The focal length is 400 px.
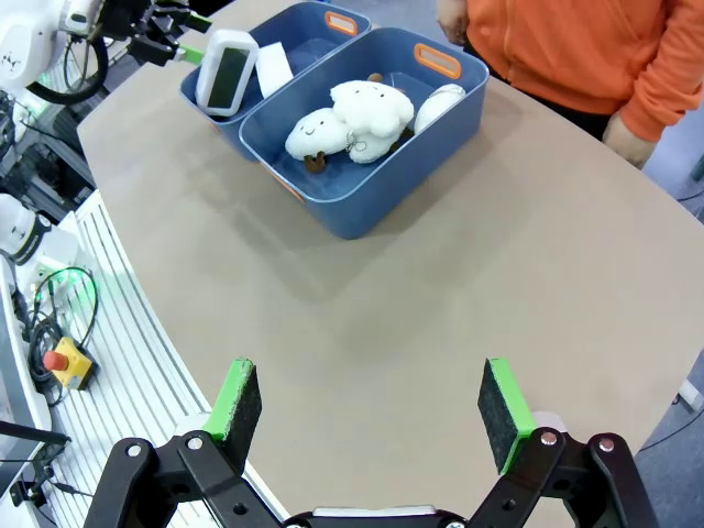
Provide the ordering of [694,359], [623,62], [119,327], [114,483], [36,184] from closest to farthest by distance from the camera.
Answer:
[114,483]
[694,359]
[623,62]
[119,327]
[36,184]

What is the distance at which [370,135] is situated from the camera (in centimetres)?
46.8

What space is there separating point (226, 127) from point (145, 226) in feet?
0.711

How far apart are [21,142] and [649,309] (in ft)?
7.238

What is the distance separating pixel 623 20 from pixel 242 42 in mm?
534

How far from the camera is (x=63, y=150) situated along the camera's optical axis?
1.514 metres

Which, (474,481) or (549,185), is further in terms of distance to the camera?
(549,185)

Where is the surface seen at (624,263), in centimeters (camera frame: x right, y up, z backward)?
(31.3, 0.9, -38.8)

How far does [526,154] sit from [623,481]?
1.566ft

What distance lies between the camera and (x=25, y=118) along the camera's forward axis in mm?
1272

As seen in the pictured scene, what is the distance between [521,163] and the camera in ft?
1.536

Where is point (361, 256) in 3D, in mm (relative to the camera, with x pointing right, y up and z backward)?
(10, 17, -464)

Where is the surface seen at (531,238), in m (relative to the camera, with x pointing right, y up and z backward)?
(0.205, 0.038, -0.427)

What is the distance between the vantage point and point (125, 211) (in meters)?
0.597

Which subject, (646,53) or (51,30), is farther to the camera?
(646,53)

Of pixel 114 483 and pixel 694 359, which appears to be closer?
pixel 114 483

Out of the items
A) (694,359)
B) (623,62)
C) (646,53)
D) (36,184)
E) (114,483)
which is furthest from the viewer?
(36,184)

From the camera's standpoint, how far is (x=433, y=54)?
48.5cm

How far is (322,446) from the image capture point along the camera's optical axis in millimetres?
387

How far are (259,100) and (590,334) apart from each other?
596 millimetres

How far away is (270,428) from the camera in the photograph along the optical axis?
0.406 metres

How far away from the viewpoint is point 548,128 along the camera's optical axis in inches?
18.93

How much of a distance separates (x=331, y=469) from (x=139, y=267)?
39.9 centimetres
